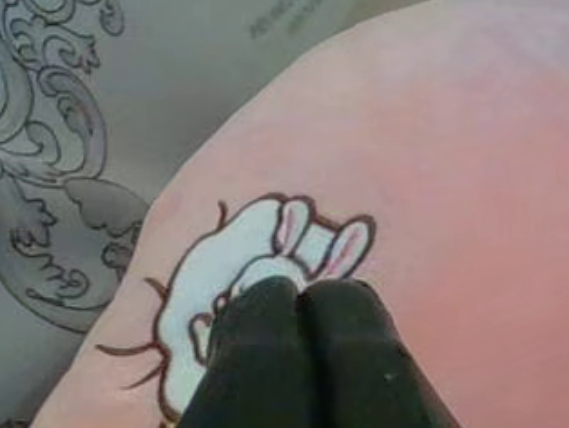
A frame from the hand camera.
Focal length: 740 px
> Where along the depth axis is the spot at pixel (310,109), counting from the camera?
about 285 mm
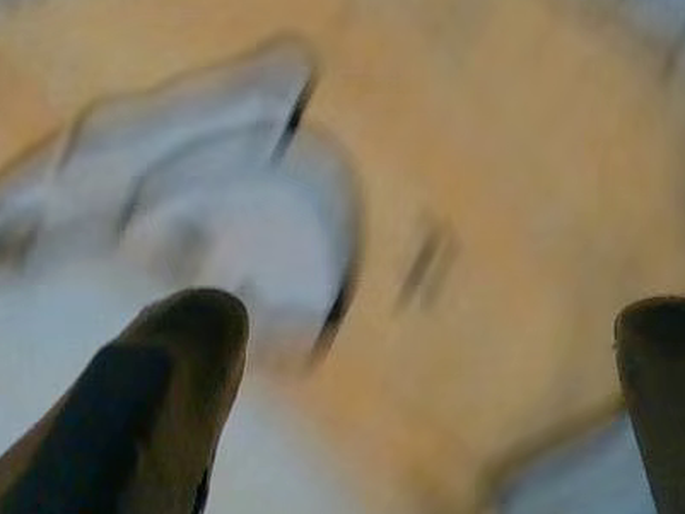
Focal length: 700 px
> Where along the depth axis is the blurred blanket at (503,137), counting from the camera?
about 289 mm
